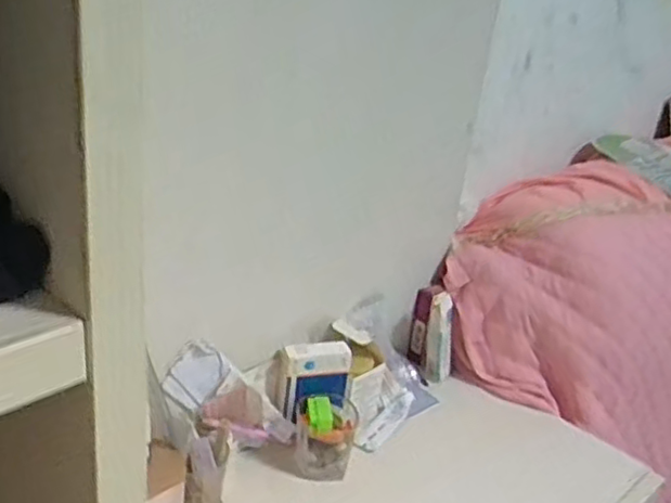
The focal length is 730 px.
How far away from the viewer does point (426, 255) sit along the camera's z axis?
96.1cm

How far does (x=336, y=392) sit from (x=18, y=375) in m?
0.612

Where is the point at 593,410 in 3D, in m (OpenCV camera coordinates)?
(0.328, 0.204, 0.959)

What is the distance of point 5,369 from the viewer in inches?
6.49

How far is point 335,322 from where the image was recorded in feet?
2.644

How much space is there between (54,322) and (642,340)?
3.179 feet

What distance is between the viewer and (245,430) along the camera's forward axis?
739 mm

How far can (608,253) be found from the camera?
101.5 centimetres

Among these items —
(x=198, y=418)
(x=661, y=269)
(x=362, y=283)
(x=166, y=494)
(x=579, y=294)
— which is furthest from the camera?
(x=661, y=269)

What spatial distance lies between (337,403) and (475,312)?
0.267 m

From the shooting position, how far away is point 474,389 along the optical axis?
93.7 centimetres

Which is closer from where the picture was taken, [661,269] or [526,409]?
[526,409]

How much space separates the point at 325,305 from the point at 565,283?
333 millimetres

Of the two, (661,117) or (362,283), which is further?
(661,117)

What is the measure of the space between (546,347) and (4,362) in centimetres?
84.6

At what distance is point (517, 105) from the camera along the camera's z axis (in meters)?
1.128

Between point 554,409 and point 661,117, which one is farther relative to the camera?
point 661,117

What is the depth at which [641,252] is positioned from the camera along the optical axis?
3.541 feet

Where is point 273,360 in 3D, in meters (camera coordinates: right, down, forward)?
(-0.065, 0.114, 0.752)

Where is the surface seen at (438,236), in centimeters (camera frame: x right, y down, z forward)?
(13.4, -1.8, 97.5)

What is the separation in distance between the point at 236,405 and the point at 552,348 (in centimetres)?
43.5

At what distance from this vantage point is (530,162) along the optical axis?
1.213m

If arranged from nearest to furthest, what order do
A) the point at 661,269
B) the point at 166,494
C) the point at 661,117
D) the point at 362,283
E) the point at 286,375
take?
the point at 166,494 < the point at 286,375 < the point at 362,283 < the point at 661,269 < the point at 661,117
